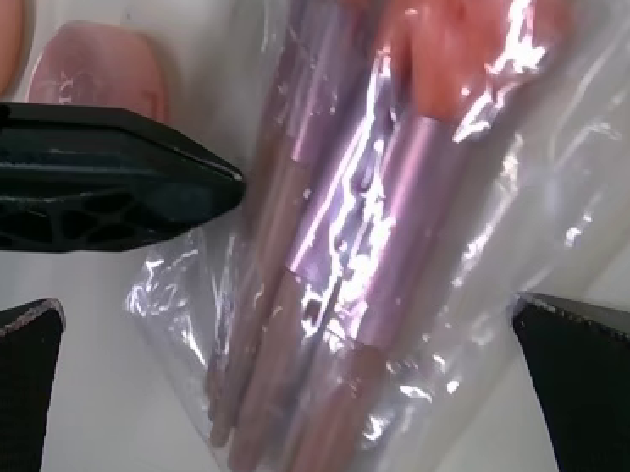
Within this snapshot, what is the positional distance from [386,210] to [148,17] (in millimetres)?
93

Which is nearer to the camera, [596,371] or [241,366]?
[596,371]

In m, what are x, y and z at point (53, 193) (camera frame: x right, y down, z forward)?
(-0.051, -0.008, 0.124)

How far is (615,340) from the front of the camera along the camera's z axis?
3.15 inches

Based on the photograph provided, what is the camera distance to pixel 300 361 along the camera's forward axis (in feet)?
0.427

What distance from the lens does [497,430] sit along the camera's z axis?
0.105 meters

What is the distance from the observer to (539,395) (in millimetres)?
98

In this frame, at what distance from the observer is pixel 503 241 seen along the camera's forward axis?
0.342 ft

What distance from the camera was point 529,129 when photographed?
0.332 ft

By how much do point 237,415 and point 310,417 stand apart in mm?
23

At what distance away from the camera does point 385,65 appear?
0.375ft

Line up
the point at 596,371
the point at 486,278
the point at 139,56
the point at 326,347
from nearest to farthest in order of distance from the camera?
the point at 596,371, the point at 486,278, the point at 326,347, the point at 139,56

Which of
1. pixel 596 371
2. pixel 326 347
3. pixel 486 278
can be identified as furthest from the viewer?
pixel 326 347

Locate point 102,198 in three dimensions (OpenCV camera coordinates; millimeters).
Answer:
(-42, -7, 128)

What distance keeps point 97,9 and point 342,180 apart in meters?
0.110

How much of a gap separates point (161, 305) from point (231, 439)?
1.49 inches

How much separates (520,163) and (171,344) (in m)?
0.094

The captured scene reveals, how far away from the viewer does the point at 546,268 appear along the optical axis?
0.330 feet

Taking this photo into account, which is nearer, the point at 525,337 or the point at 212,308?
the point at 525,337

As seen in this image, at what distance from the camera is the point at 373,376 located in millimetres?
119

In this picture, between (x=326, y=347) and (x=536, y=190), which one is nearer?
(x=536, y=190)

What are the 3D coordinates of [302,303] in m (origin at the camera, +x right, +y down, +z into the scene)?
(-0.003, 0.013, 0.130)

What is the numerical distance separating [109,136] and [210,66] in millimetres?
31
